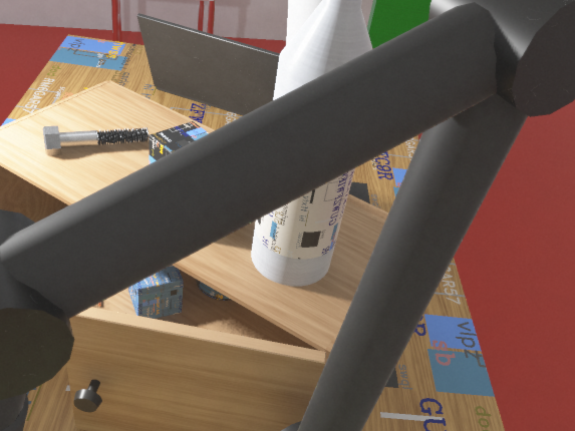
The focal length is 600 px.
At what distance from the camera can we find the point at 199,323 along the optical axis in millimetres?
828

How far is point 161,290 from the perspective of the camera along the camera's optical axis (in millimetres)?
792

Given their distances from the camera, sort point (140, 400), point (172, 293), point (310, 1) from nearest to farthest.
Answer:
point (140, 400)
point (310, 1)
point (172, 293)

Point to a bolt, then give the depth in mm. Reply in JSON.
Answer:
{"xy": [89, 138], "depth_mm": 750}

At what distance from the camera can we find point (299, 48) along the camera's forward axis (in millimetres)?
493

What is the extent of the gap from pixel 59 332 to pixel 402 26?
2.648 m

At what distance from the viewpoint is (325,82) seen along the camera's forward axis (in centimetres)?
28.8

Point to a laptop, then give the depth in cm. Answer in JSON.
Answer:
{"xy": [208, 66], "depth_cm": 119.1}

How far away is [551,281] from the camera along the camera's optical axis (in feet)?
6.793

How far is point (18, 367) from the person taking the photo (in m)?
0.284

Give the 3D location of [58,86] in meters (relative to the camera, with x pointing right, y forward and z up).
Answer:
(-0.478, 1.265, 0.269)

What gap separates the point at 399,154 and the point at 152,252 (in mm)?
1026

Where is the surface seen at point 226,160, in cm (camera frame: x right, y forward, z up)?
(-2.8, 27.9, 2.5)

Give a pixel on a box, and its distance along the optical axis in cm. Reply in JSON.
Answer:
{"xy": [159, 294], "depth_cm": 79.5}

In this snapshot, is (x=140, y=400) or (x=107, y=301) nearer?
(x=140, y=400)

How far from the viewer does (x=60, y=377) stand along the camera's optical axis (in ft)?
2.432

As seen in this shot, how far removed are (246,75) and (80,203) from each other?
0.924m

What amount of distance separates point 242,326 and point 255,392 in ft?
0.766

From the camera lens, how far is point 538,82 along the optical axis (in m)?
0.287

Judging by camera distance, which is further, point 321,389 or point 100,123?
point 100,123
